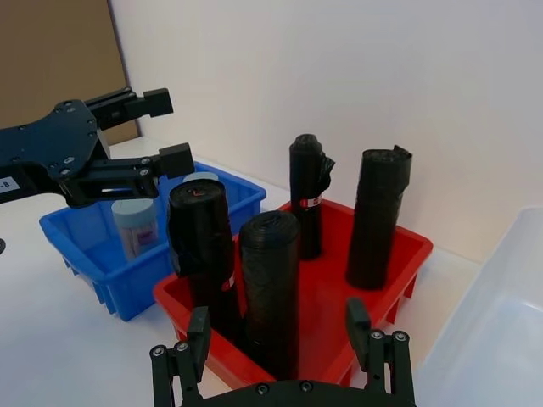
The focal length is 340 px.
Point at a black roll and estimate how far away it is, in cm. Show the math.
Location: (385, 170)
Opposite edges: (355, 213), (396, 220)
Apparent size = √((396 - 355)² + (220 - 213)²) = 42 px
True size ≈ 4.1 cm
Depth = focal length · true size / apparent size = 340 · 4.1 / 42 = 33.2 cm
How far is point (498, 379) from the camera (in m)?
0.298
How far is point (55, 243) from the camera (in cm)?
36.9
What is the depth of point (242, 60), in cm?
55.8
